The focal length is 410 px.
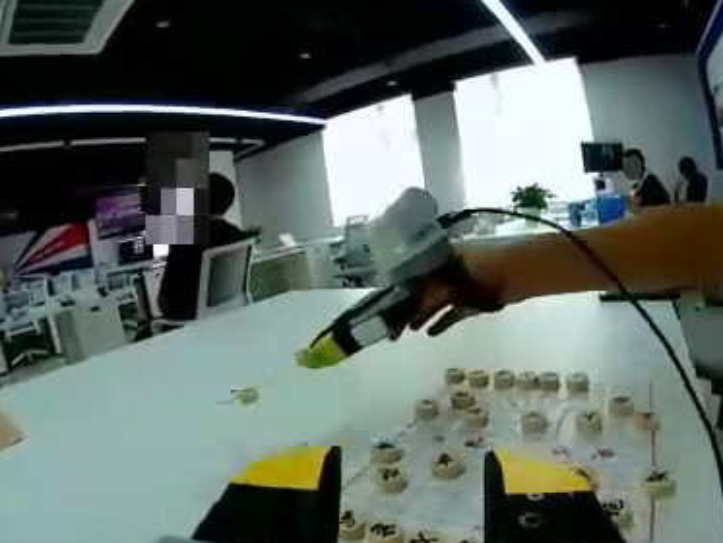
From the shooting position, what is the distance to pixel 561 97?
4071 millimetres

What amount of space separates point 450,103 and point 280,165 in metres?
3.020

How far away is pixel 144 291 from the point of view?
13.167 feet

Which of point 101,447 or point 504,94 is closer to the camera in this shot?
point 101,447

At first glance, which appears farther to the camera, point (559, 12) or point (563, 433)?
point (559, 12)

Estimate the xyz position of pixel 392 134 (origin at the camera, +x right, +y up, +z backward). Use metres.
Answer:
(0.408, 1.877, -5.421)

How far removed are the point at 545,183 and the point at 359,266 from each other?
2.365m

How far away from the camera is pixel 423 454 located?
1.139 feet

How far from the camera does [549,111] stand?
417.1 centimetres

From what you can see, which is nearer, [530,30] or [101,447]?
[101,447]

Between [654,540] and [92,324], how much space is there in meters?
3.247

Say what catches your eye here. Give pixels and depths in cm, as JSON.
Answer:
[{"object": "chessboard", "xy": [421, 503], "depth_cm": 27.9}]

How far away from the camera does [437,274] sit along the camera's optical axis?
1.232 feet

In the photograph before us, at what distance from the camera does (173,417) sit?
501 mm

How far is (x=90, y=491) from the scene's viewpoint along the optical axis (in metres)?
0.314

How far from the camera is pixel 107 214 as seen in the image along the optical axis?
9.362ft

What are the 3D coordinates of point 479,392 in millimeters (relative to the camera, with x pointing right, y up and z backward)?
(137, -143, -453)

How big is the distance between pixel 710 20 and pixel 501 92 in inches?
107.24
